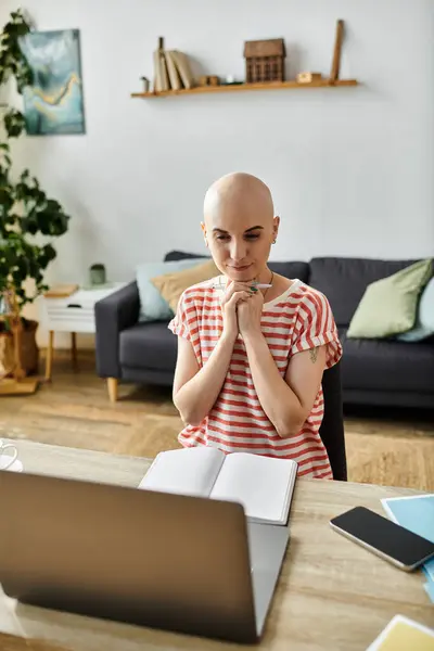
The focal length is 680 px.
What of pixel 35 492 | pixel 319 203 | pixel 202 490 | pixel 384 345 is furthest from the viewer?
pixel 319 203

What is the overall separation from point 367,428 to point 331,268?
37.2 inches

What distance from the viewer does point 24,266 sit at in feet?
12.0

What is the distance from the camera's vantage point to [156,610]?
82 centimetres

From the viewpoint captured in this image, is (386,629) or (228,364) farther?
(228,364)

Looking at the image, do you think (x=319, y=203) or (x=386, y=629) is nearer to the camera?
(x=386, y=629)

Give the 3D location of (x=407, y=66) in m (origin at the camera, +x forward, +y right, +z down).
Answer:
(3.60, 1.01, -1.37)

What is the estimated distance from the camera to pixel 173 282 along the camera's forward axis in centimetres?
362

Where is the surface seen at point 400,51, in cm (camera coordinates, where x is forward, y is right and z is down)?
(359, 97, -145)

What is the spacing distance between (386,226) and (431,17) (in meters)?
1.09

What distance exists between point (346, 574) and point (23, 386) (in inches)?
123

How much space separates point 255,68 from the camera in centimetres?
370

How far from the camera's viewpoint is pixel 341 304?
3604 mm

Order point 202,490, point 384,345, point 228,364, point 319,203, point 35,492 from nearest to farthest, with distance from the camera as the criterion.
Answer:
point 35,492, point 202,490, point 228,364, point 384,345, point 319,203

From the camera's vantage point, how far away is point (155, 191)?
13.6ft

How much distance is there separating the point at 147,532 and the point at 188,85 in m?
3.42

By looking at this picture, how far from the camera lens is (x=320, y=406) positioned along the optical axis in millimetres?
1452

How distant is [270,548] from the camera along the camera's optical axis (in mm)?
991

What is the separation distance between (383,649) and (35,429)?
108 inches

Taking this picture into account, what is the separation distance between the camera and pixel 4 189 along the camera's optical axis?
150 inches

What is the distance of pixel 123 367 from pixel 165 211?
1111 mm

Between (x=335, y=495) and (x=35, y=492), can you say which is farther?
(x=335, y=495)

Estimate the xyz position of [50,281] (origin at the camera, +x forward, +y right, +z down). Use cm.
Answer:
(447, -110, -29)
